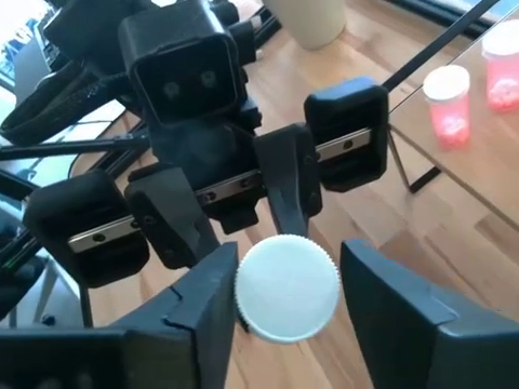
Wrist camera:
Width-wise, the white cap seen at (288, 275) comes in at 28 mm.
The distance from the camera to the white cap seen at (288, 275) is 92 mm.
